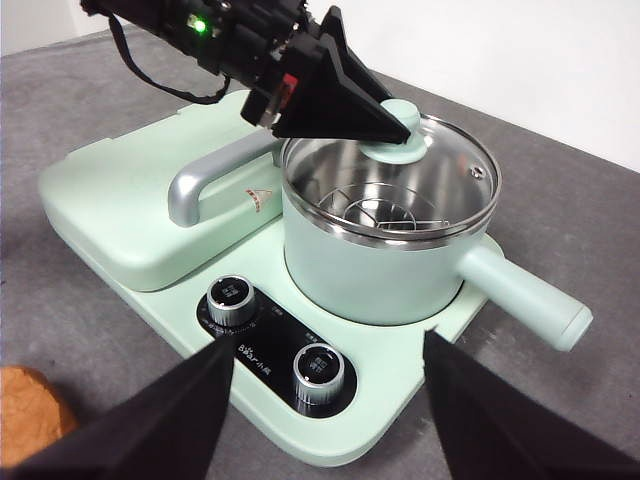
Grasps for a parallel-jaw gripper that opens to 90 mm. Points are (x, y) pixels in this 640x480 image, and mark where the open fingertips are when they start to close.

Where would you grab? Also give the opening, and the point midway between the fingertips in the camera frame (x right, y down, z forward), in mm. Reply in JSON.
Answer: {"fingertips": [[225, 273], [225, 345]], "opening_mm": 66, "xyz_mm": [-75, 50, 330]}

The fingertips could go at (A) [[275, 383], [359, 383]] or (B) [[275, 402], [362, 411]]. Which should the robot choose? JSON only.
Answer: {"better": "A", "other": "slips"}

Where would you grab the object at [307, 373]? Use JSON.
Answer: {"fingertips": [[276, 373], [360, 383]]}

